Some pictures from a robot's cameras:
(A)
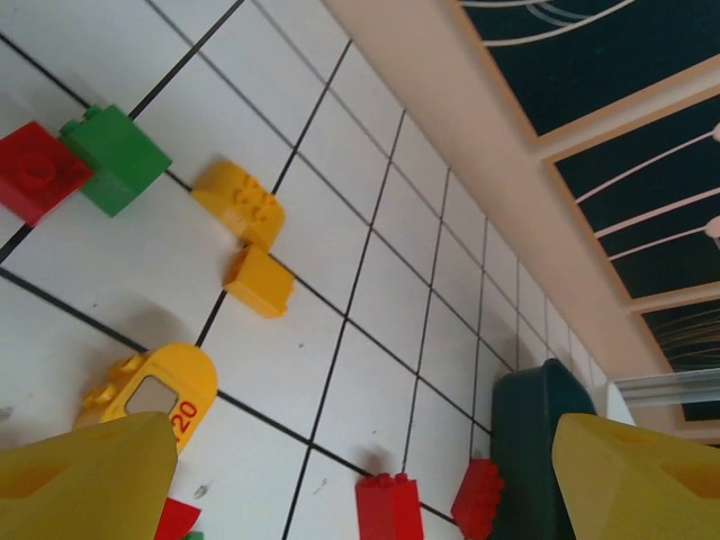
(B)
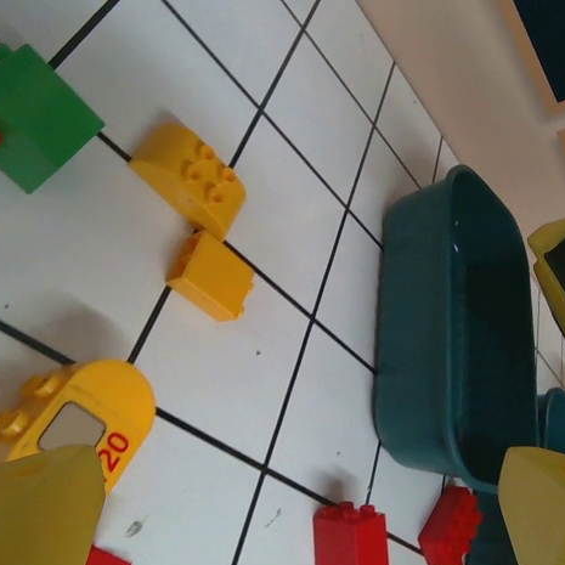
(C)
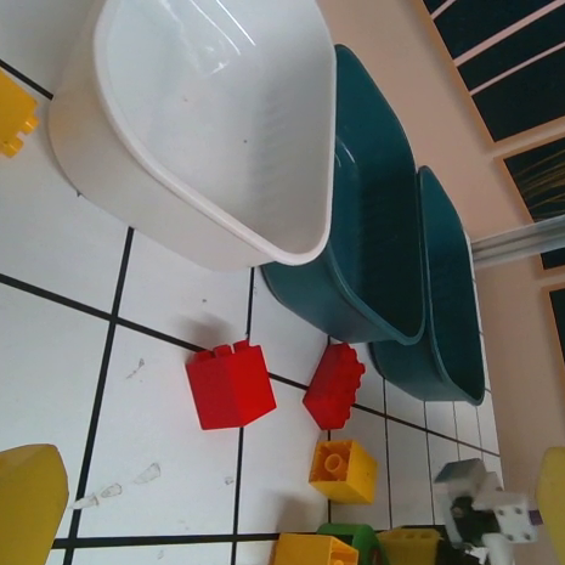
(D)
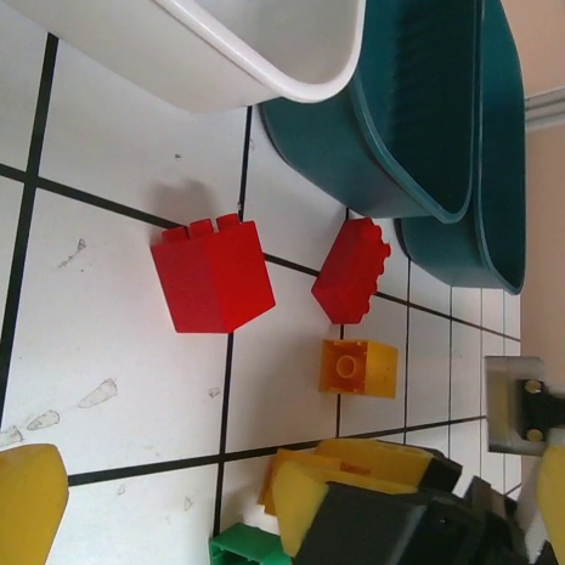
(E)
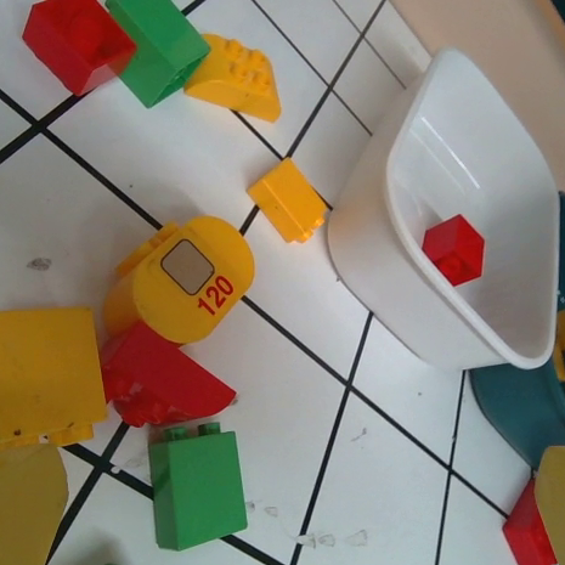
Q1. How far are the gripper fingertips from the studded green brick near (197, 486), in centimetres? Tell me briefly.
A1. Around 10.4 cm, I'd say.

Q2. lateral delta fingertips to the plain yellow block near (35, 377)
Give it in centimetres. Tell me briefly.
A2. About 7.9 cm left, I think.

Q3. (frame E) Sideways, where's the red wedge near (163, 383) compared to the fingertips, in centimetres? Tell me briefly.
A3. Something like 4.8 cm left.

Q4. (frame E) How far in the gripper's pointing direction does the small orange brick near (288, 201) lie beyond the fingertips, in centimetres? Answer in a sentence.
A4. That'd be 19.4 cm.

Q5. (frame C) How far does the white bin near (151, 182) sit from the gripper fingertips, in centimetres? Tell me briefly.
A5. roughly 15.7 cm

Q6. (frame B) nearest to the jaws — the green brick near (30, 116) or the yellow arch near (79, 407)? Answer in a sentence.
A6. It's the yellow arch that's closer.

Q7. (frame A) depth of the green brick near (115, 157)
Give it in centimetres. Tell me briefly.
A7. Around 21.3 cm.

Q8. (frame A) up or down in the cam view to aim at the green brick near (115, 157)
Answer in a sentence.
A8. That's a move up.

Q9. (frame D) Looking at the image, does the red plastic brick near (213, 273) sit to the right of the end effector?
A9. no

